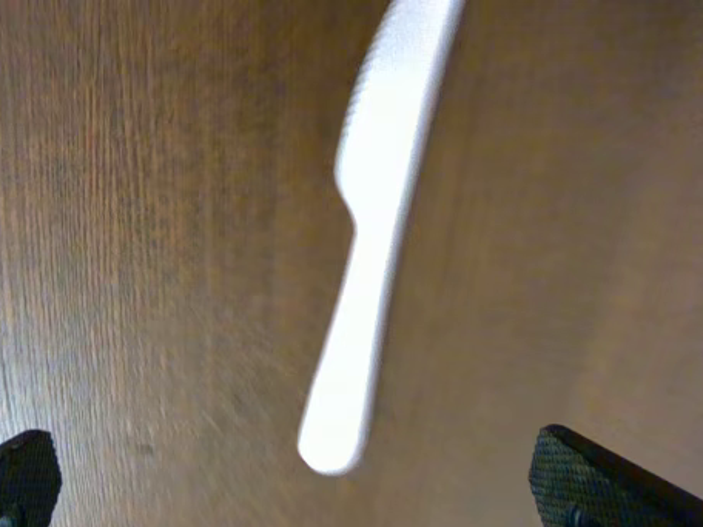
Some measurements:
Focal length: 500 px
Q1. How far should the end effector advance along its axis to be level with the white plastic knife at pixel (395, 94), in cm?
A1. About 8.5 centimetres.

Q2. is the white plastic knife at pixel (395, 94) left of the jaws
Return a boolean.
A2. false

